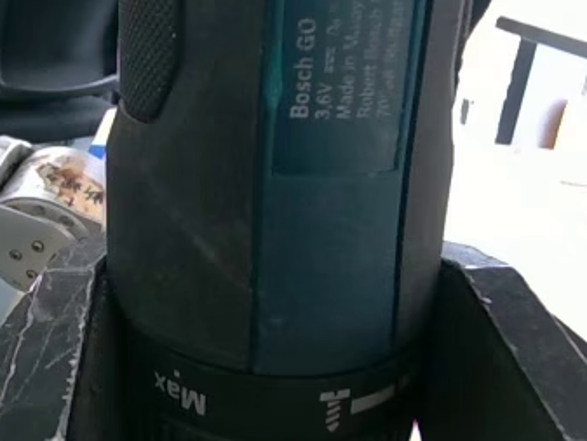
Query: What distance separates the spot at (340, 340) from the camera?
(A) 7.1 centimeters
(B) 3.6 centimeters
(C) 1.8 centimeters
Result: A
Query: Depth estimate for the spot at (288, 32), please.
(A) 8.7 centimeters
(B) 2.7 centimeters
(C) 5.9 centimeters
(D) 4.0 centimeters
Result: C
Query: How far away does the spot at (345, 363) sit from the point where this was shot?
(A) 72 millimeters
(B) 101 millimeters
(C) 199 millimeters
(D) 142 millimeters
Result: A
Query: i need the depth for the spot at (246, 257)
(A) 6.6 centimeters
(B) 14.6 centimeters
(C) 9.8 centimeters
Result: A
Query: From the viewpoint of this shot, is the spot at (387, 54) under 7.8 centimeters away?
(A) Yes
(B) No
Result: A
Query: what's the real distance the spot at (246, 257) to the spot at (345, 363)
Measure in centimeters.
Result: 1.6 centimeters
